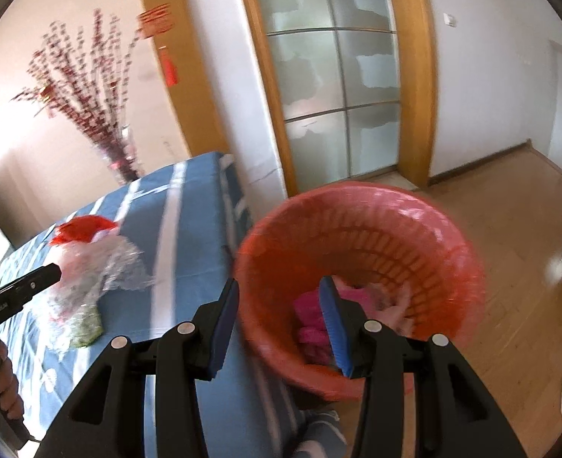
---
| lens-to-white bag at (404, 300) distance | 34 cm |
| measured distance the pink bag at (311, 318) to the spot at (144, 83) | 94 cm |
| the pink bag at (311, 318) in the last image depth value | 37 cm |
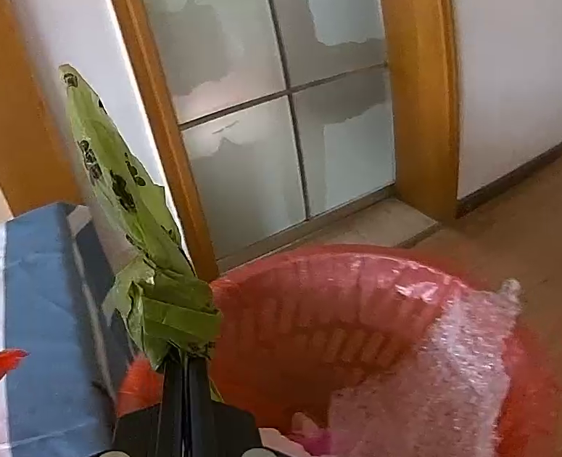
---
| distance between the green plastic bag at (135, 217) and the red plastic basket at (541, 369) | 26 cm |
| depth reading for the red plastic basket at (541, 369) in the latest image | 24 cm |
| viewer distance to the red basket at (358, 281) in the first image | 43 cm |
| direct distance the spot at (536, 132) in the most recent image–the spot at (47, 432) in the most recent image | 215 cm |
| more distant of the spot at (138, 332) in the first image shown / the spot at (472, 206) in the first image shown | The spot at (472, 206) in the first image shown |
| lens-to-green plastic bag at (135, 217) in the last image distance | 11 cm |
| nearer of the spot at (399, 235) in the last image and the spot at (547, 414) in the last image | The spot at (547, 414) in the last image |
